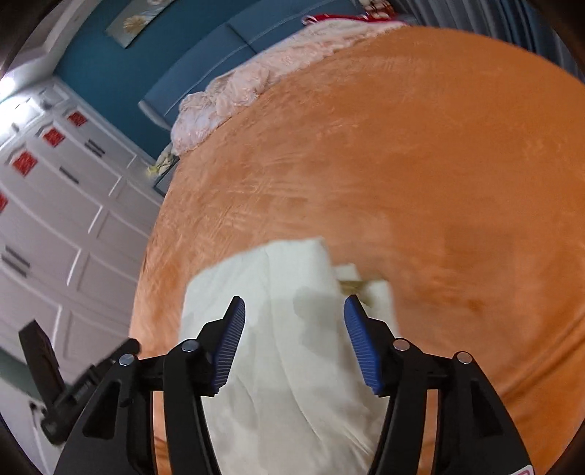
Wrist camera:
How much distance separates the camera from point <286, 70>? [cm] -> Somewhere near 103.1cm.
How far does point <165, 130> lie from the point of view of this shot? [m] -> Point <165, 130> sits about 1.625m away.
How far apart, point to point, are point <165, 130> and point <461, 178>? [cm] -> Straight line: 219.8cm.
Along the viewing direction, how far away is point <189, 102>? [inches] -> 49.3in.
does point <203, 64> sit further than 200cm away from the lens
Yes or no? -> No
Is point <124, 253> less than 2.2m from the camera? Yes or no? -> Yes
